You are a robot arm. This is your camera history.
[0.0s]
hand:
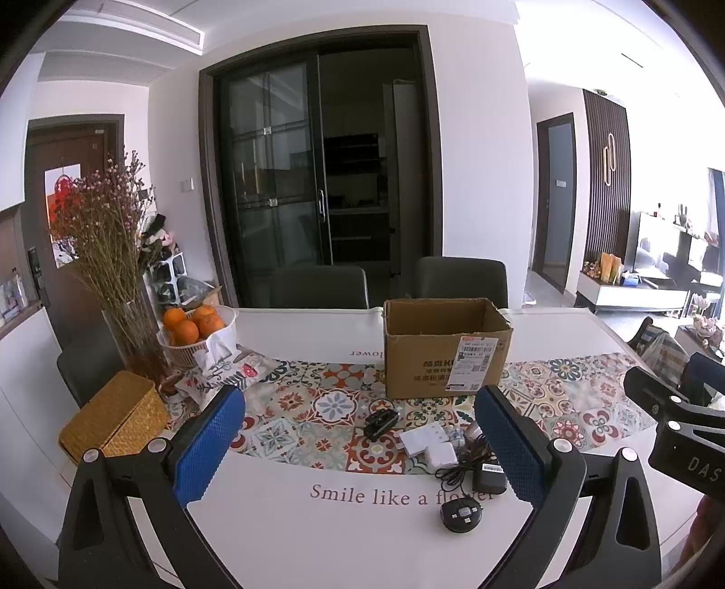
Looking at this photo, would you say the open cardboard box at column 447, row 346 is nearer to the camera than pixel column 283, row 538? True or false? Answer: False.
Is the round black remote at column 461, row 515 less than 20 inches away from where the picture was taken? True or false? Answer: True.
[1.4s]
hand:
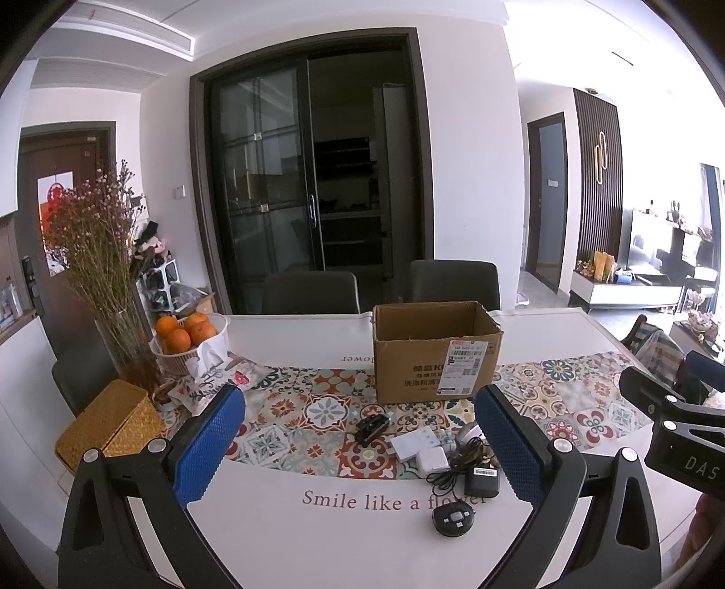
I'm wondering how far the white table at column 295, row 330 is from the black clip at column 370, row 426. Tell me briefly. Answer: Around 18.7 inches.
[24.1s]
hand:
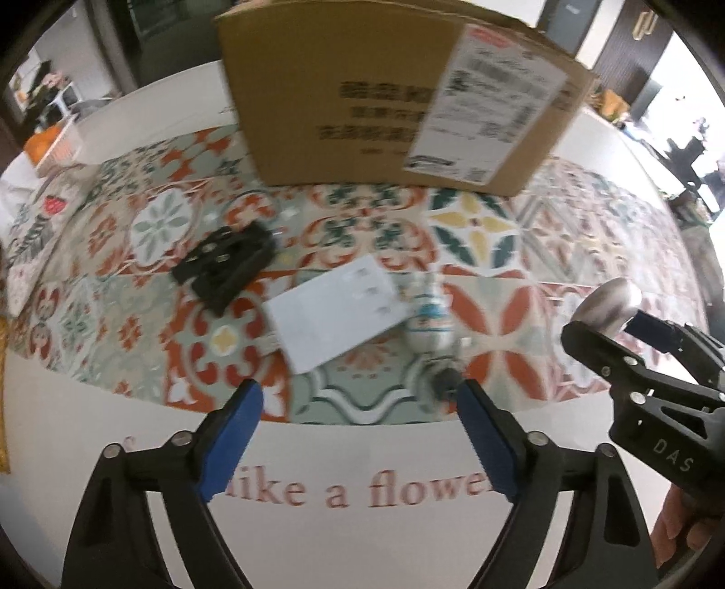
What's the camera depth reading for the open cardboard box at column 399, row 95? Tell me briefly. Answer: Depth: 5.1 inches.
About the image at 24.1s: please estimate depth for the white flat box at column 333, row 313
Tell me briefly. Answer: Approximately 6.4 inches.
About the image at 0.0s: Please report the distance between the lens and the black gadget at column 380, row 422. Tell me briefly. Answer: Depth: 17.9 inches.
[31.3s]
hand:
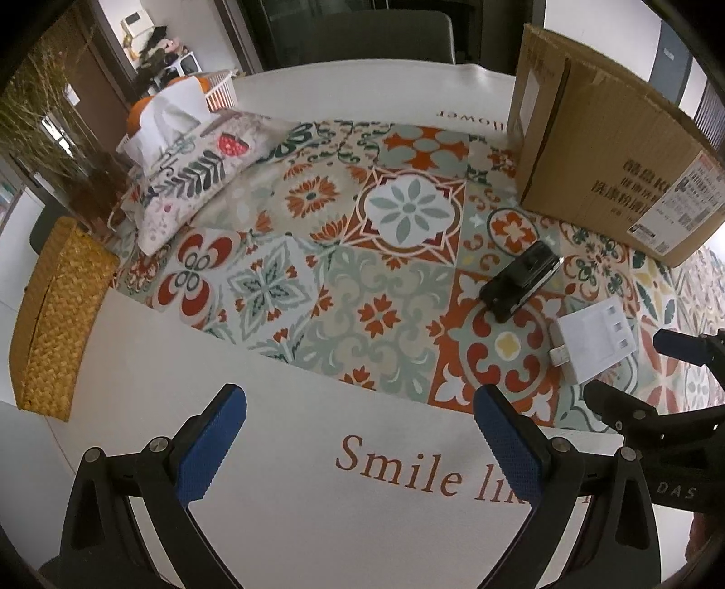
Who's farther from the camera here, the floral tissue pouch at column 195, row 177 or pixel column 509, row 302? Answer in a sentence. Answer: It would be the floral tissue pouch at column 195, row 177.
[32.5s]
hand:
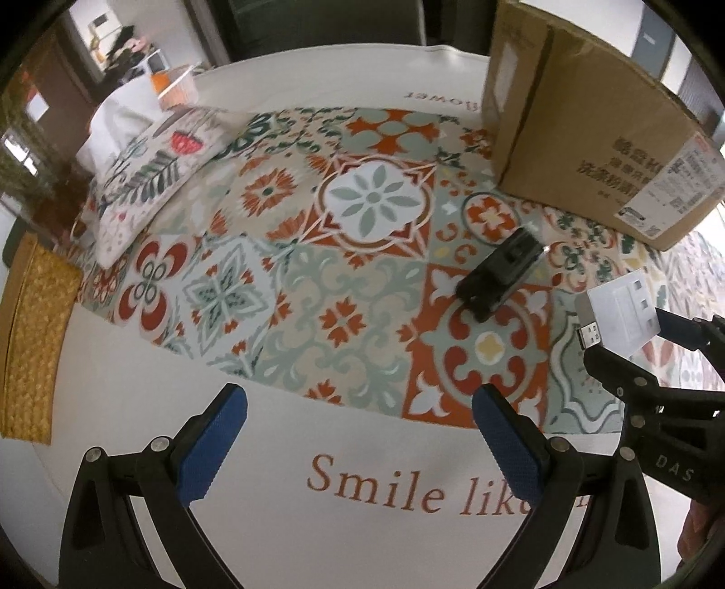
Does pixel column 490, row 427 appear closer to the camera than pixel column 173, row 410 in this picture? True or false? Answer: True.
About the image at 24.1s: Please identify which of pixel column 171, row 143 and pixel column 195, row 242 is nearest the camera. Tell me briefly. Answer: Pixel column 195, row 242, by the look of it.
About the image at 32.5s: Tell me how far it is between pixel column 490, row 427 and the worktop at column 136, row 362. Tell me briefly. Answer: About 10.1 inches.
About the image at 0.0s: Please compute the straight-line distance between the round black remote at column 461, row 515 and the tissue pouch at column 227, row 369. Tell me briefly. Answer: Just about 20.7 inches.
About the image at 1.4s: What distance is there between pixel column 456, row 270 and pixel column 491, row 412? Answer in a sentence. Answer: The distance is about 40.0 inches.
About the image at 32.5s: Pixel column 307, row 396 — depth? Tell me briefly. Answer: Roughly 6.3 inches.
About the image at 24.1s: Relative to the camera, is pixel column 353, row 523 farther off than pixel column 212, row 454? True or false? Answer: True.
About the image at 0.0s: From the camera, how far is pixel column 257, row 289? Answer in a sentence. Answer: The camera is 81.5 inches from pixel column 257, row 289.
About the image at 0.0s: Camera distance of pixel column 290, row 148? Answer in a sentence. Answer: It's roughly 62.1 inches from the lens.
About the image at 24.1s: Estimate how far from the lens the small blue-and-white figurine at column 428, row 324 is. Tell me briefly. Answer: 6.2 inches.
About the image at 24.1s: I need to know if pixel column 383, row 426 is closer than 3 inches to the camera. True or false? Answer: False.
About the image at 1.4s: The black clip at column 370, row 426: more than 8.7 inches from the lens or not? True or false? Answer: True.
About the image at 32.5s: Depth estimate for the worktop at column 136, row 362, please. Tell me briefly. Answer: 7.1 inches, roughly.
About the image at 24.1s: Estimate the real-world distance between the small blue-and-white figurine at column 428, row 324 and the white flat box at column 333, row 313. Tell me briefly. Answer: 2.2 inches
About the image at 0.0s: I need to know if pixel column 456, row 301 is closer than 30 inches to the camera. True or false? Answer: True.
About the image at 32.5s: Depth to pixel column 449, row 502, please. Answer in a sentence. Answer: I'd say 5.1 inches.
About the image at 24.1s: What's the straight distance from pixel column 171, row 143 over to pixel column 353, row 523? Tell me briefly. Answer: roughly 16.5 inches
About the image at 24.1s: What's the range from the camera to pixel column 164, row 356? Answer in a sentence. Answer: I'd estimate 6.5 inches.
